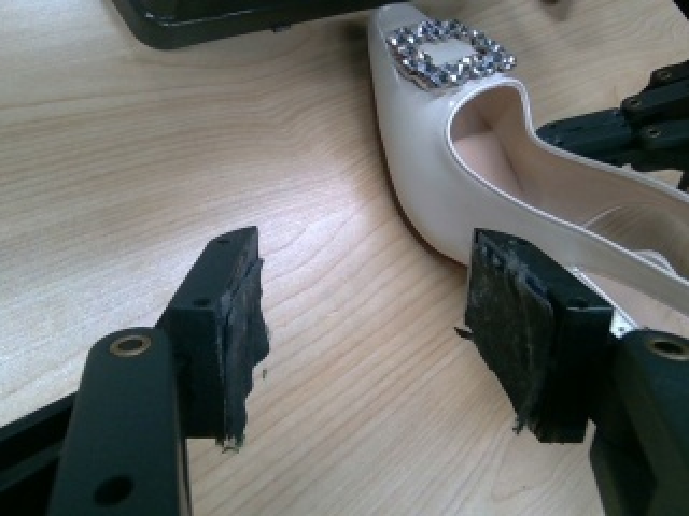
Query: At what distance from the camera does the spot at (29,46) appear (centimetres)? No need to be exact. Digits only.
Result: 17
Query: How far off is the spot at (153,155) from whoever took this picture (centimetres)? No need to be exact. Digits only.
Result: 17
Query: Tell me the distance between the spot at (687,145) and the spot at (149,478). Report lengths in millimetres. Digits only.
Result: 237
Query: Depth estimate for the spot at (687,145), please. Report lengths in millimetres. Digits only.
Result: 203
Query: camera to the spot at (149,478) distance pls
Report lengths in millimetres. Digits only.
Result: 49
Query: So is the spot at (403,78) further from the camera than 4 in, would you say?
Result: yes
